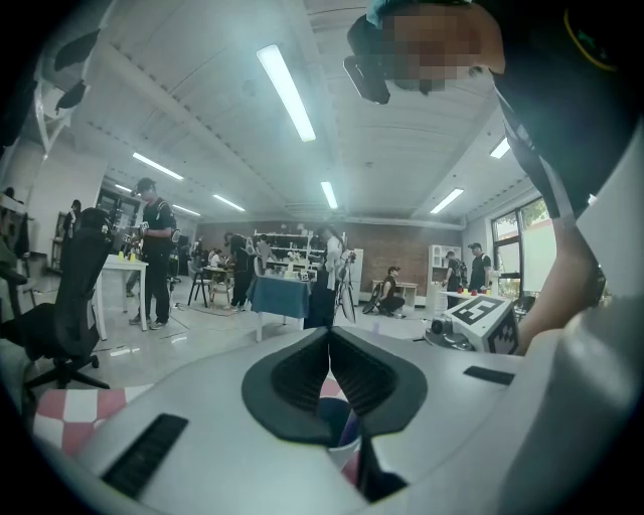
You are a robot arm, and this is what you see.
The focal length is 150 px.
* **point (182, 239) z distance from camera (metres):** 4.47
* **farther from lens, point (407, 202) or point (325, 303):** point (407, 202)
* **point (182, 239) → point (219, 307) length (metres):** 4.33
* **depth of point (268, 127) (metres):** 1.77
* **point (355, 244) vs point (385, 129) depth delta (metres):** 2.79
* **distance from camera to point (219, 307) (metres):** 2.33
